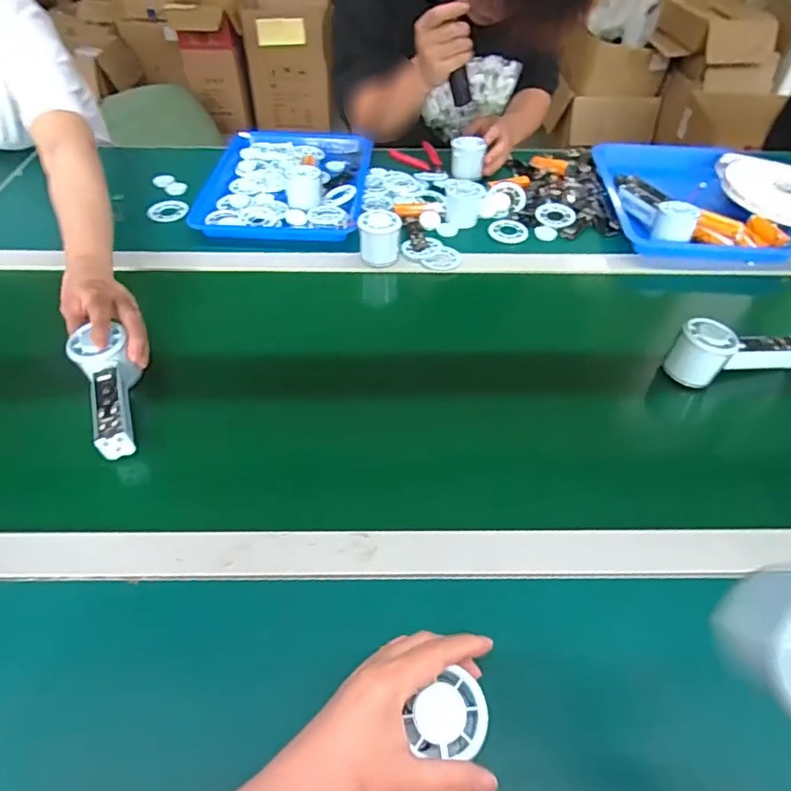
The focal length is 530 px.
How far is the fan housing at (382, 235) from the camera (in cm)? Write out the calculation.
Opposite edges: (379, 209), (379, 267)
Real size ~ 8.1 cm
Size in the image = 267 - 209 = 58 px
Distance = focal length * real size / size in the image = 530 * 8.1 / 58 = 74.0 cm
